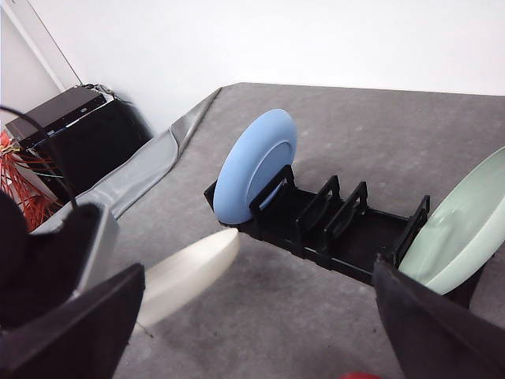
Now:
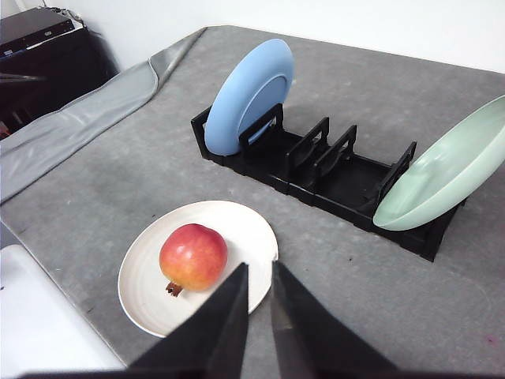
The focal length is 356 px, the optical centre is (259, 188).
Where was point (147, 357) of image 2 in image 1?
on the gripper
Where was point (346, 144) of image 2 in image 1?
[358, 200]
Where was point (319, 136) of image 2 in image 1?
[330, 194]
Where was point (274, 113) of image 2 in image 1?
[283, 175]
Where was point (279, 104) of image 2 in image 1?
[287, 166]
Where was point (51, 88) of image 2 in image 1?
[91, 159]
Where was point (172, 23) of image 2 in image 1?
[191, 86]
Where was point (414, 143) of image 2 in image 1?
[427, 196]
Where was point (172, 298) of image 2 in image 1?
out of view
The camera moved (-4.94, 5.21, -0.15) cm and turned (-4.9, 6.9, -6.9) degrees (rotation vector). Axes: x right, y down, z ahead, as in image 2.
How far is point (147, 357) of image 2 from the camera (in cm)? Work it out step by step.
Same point in image 1: it moves with the camera, so can't triangulate
Depth by eye ≈ 7.1 cm
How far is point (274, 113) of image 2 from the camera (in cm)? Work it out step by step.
Same point in image 1: (283, 175)
Lens distortion: small
With the camera's turn undone = (283, 175) rotated by (4.9, -6.9, 6.9) degrees = (243, 145)
Parallax in y = 145 - 113 = 32 px
Pixels from centre = 145 - 188 = -43 px
Depth = (focal length · move down - pixels from centre · move ahead) / parallax = (356 · 5.21 - (-43) · (-0.15)) / 32 = (1854.76 - 6.45) / 32 = 1848.31 / 32 = 57.8 cm
